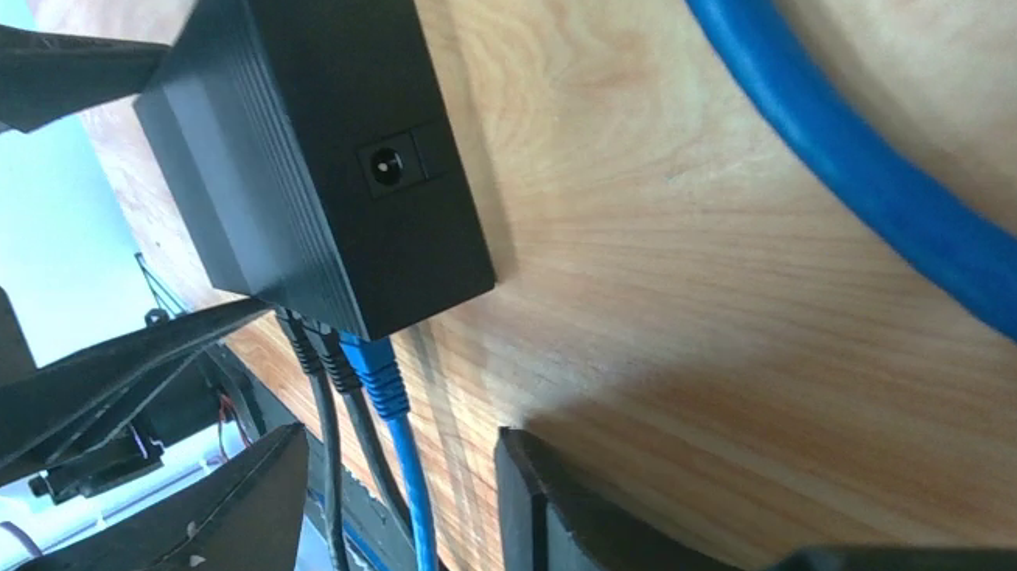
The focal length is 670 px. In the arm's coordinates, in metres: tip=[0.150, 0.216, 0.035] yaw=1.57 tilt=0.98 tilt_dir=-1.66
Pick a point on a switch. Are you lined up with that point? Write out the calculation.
Switch: pixel (318, 164)
Going straight down, the gripper lands at: (478, 398)
Offset right in the picture ~ -0.012 m
Offset up in the picture ~ 0.065 m
Picture right, in the arm's axes = (cos(yaw), sin(yaw)) = (cos(1.57), sin(1.57)) = (0.001, 1.000)
Picture up, in the arm's axes = (-sin(yaw), cos(yaw)) = (-1.000, 0.001)
Move = offset right * picture right + offset up * picture up = -0.012 * (0.001, 1.000) + 0.065 * (-1.000, 0.001) = (-0.065, -0.012) m
Goal = tip + move = (0.150, 0.216) + (-0.065, -0.012) = (0.085, 0.204) m
Length of the move = sqrt((-0.065)**2 + (-0.012)**2) = 0.066 m
Lined up (within 0.02 m)? 0.066 >= 0.02, so no
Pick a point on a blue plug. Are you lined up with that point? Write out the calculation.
Blue plug: pixel (375, 372)
Going straight down, the gripper lands at: (478, 398)
Offset right in the picture ~ -0.022 m
Offset up in the picture ~ -0.001 m
Picture right, in the arm's axes = (cos(yaw), sin(yaw)) = (cos(1.57), sin(1.57)) = (0.001, 1.000)
Picture up, in the arm's axes = (-sin(yaw), cos(yaw)) = (-1.000, 0.001)
Move = offset right * picture right + offset up * picture up = -0.022 * (0.001, 1.000) + (-0.001) * (-1.000, 0.001) = (0.001, -0.022) m
Goal = tip + move = (0.150, 0.216) + (0.001, -0.022) = (0.151, 0.194) m
Length of the move = sqrt(0.001**2 + (-0.022)**2) = 0.022 m
Lined up (within 0.02 m)? 0.022 >= 0.02, so no
